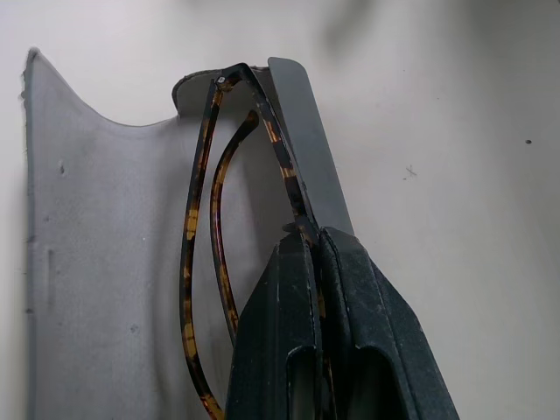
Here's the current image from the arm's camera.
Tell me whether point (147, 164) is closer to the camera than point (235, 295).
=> No
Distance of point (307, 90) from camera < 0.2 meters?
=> Yes
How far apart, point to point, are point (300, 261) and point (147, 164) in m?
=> Approx. 0.088 meters
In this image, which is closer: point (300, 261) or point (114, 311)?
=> Point (300, 261)
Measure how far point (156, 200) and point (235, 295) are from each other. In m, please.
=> Approx. 0.048 meters
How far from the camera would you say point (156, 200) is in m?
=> Approx. 0.131 meters
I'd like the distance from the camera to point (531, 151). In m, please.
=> Approx. 0.144 meters
